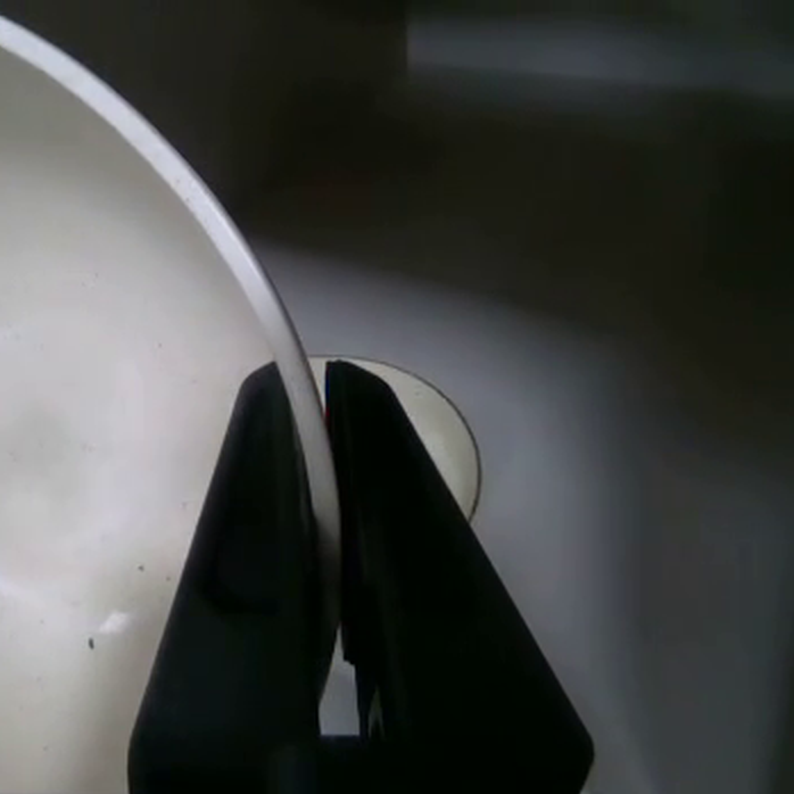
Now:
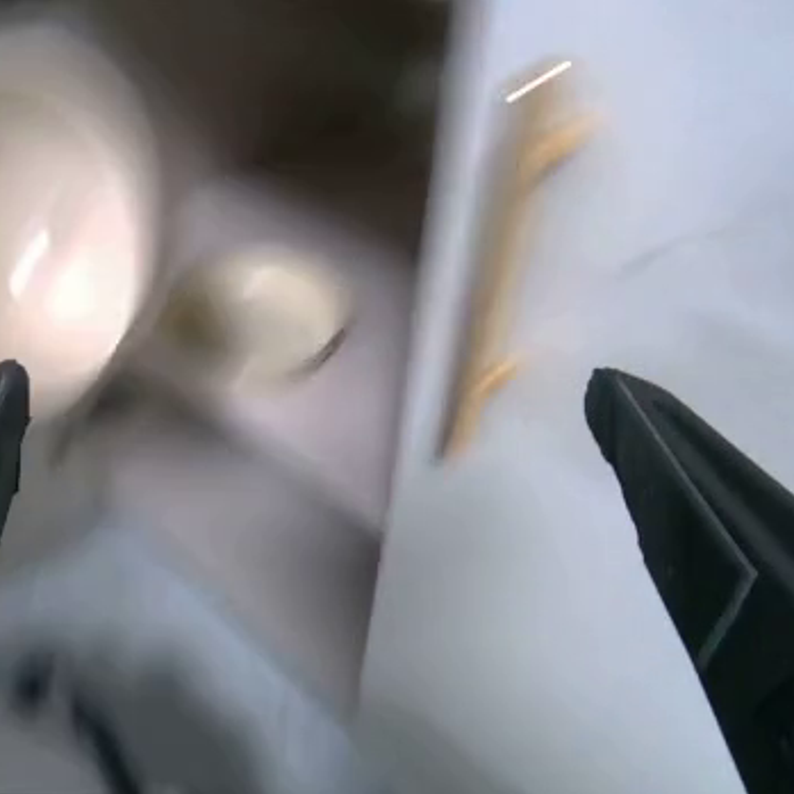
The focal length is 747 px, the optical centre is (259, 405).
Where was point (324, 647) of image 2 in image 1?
out of view
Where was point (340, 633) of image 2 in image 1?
out of view
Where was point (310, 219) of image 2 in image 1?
[330, 275]
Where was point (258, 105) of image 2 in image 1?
[216, 126]
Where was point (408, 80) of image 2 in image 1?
[402, 52]
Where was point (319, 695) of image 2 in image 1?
out of view
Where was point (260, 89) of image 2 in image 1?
[214, 102]
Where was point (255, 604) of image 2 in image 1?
out of view
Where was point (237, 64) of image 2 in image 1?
[175, 72]
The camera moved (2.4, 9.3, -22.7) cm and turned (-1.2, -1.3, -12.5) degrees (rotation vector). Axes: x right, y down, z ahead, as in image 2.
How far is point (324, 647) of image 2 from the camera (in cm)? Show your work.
In image 1: out of view, so can't triangulate
Estimated depth: about 69.6 cm
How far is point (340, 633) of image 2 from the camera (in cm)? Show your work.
In image 1: out of view, so can't triangulate
Estimated depth: about 70.2 cm
